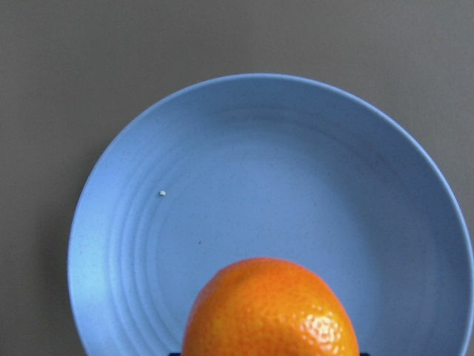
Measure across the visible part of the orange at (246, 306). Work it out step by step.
Real size: about 5.6 cm
Endpoints: (193, 306), (342, 306)
Apparent size = 342 - 193 = 149 px
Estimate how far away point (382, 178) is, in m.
0.197
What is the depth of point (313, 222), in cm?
21.0
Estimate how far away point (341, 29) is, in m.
0.211
